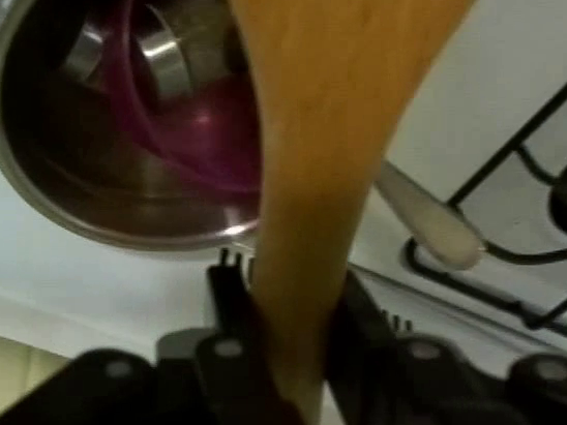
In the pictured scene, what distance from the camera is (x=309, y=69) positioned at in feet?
0.401

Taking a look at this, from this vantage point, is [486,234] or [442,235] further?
[486,234]

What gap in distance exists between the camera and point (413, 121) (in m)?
0.486

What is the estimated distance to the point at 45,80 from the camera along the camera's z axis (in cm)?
32.3

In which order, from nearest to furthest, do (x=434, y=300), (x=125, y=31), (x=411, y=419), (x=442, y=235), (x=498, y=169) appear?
(x=411, y=419) → (x=125, y=31) → (x=442, y=235) → (x=498, y=169) → (x=434, y=300)

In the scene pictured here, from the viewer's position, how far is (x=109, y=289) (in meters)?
0.432

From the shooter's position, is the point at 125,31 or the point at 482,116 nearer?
the point at 125,31

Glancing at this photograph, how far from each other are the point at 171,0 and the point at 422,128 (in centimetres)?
22.5

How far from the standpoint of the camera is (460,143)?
503mm

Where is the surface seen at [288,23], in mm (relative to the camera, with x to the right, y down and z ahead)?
(0, -29, 118)

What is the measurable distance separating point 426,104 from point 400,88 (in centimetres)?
36.1

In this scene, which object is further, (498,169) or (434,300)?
(434,300)

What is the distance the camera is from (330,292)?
0.151m

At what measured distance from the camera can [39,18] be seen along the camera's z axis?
0.301 m

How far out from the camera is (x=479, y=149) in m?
0.508

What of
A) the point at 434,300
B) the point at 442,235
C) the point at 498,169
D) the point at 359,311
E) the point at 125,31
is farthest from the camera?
the point at 434,300

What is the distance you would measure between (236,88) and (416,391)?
26.6cm

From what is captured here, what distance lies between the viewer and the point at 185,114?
1.185ft

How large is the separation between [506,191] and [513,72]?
0.307 ft

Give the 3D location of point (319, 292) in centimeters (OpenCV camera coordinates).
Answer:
(0.6, 1.5, 15.0)

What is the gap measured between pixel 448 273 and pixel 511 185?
0.249 feet

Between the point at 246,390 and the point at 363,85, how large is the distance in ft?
0.167

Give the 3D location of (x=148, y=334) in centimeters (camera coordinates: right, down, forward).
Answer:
(-7.8, 7.1, 43.2)
